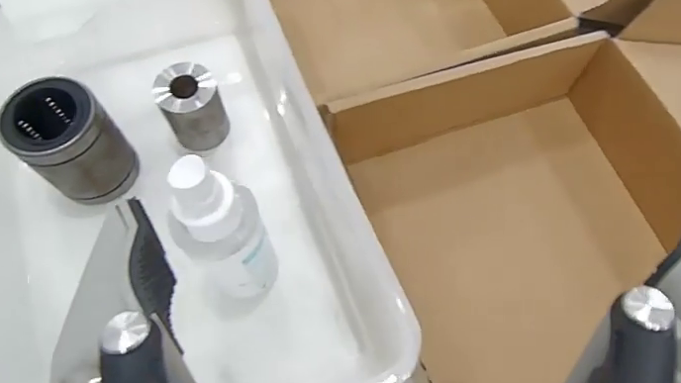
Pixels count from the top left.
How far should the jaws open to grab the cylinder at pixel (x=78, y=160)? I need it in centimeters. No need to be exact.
I'd put it at 5 cm.
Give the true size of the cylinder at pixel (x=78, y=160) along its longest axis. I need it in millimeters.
My estimate is 83 mm.
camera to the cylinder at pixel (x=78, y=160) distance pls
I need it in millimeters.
It's about 262 mm away.
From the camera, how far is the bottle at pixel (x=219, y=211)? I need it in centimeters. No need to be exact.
Close to 20 cm.
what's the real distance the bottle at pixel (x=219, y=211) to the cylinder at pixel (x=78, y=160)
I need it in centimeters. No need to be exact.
The distance is about 13 cm.
